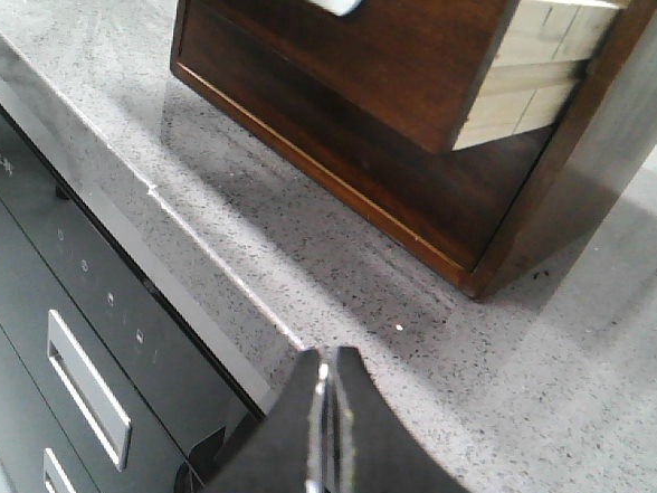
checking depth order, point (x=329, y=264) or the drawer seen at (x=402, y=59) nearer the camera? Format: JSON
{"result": "drawer seen at (x=402, y=59)"}

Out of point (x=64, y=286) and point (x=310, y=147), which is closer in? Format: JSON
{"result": "point (x=310, y=147)"}

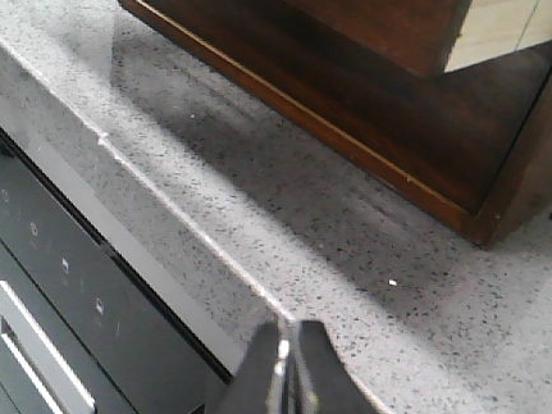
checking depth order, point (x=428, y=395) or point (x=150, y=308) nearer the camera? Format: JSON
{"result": "point (x=428, y=395)"}

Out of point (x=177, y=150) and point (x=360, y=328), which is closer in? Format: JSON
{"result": "point (x=360, y=328)"}

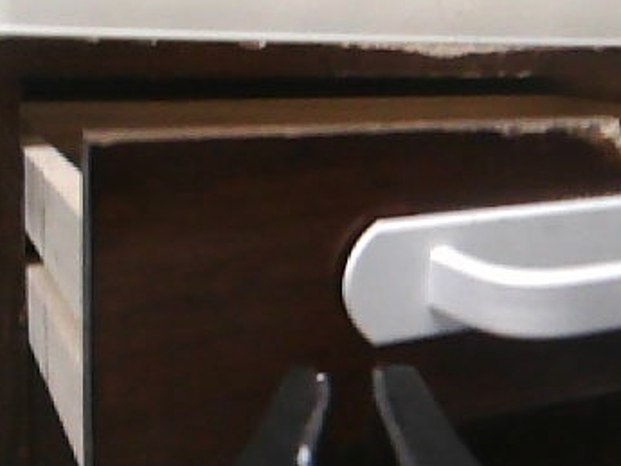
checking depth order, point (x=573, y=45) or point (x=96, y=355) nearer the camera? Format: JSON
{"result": "point (x=96, y=355)"}

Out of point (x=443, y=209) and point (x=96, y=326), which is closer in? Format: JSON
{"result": "point (x=96, y=326)"}

